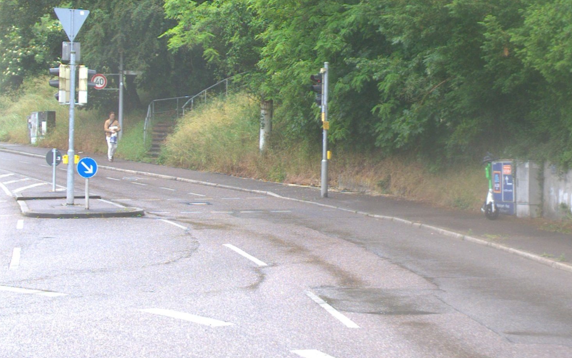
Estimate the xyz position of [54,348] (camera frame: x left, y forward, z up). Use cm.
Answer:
(186, 1066, -135)

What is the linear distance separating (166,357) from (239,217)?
17.1 m

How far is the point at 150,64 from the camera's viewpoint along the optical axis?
5095cm

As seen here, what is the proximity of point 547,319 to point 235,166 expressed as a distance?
29.6m

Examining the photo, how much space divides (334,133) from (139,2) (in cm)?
1440

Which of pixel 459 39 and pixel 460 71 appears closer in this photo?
pixel 459 39

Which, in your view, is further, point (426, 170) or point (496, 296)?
point (426, 170)

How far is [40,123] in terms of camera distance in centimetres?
5977

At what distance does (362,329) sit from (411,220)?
14066 mm

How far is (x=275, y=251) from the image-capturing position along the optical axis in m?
19.4

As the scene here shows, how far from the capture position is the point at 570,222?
2458 centimetres

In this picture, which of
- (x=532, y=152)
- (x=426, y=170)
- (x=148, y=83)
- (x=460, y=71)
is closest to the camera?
(x=532, y=152)

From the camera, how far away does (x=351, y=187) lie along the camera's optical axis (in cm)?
3561

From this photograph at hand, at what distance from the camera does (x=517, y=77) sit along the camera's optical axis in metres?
24.5

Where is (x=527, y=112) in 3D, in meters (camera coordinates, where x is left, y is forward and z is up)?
(-4.69, 25.91, 1.27)

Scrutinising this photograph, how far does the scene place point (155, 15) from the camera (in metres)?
49.7

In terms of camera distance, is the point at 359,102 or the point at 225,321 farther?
the point at 359,102

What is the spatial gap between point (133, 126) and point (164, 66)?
6927mm

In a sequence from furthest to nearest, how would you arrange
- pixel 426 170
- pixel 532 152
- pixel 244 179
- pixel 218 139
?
1. pixel 218 139
2. pixel 244 179
3. pixel 426 170
4. pixel 532 152

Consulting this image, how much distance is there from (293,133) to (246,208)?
992cm

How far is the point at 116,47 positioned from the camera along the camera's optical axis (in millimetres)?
50842

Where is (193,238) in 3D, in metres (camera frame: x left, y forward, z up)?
(1.49, 21.41, -0.95)

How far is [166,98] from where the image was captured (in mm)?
52287
